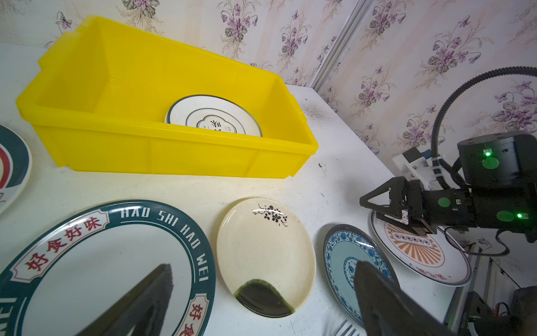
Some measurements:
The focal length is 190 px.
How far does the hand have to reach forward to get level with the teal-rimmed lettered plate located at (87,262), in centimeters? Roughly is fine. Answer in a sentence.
Along the gripper's pointing direction, the teal-rimmed lettered plate located at (87,262) lies ahead of the fingertips by 7 cm.

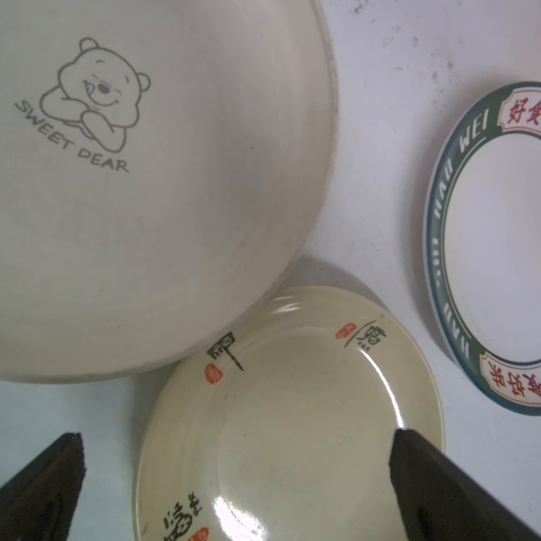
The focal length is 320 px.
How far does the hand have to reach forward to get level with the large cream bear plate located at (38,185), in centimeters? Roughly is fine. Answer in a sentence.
Along the gripper's pointing direction, the large cream bear plate located at (38,185) lies ahead of the fingertips by 7 cm.

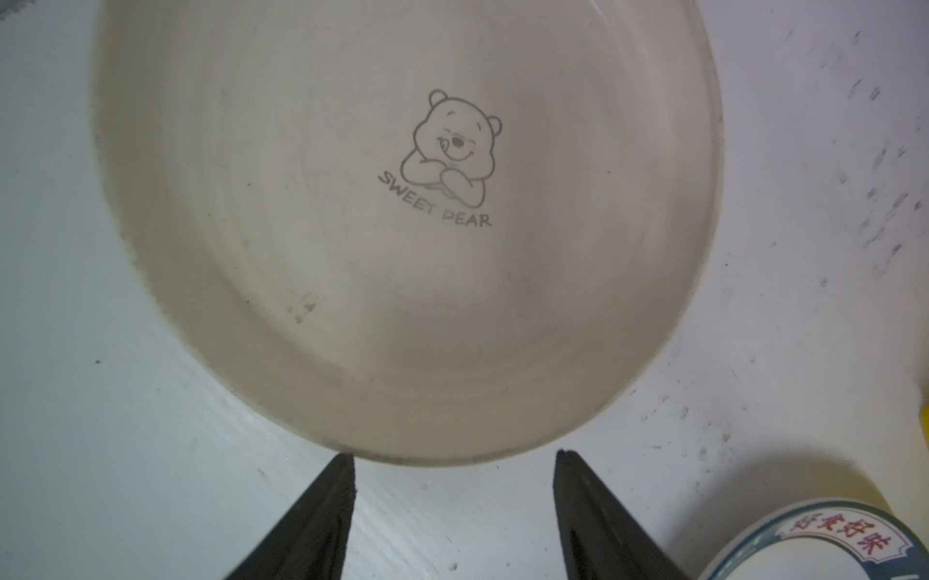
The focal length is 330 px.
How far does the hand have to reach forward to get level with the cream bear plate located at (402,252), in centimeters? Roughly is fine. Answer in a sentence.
Along the gripper's pointing direction, the cream bear plate located at (402,252) lies ahead of the fingertips by 5 cm.

